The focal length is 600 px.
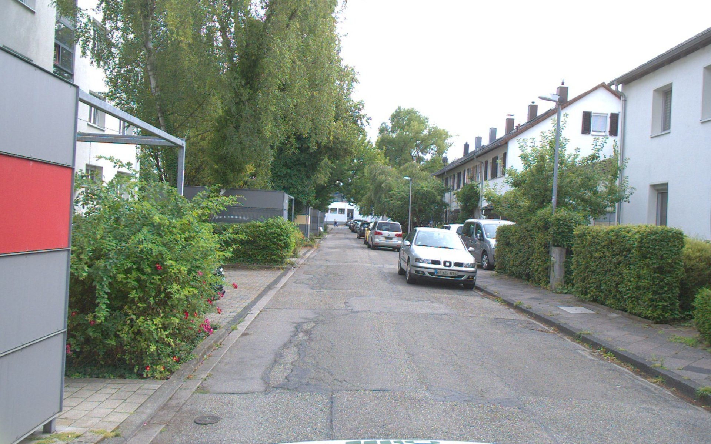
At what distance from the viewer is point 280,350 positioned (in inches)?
284

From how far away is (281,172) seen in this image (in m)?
33.5

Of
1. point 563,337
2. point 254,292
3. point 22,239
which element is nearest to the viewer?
point 22,239

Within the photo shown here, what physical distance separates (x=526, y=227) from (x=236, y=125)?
9.14 metres

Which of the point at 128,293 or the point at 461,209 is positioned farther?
the point at 461,209

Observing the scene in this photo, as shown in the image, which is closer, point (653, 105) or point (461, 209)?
point (653, 105)

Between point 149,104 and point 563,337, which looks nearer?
point 563,337

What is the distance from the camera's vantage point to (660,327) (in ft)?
30.7

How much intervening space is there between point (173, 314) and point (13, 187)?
2.73 metres

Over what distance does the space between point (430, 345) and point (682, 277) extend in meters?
5.51

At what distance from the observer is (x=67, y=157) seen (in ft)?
13.2

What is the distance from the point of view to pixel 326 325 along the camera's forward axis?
8773mm

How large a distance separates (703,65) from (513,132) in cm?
2449

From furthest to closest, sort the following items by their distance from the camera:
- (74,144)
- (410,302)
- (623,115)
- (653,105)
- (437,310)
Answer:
(623,115) > (653,105) > (410,302) > (437,310) > (74,144)

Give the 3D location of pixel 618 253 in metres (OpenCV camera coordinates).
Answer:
(4.97, 0.65, 11.53)

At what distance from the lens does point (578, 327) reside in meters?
9.21

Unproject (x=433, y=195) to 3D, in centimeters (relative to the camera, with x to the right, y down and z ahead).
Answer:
(553, -165, 4589)

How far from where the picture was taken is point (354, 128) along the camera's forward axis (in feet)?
111

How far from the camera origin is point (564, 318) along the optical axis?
10043 mm

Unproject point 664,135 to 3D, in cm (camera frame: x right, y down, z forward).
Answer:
(854, -221, 1681)

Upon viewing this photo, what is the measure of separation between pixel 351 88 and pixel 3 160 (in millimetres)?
17755

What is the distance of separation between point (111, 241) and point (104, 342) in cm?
92

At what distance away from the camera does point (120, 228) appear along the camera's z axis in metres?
6.26
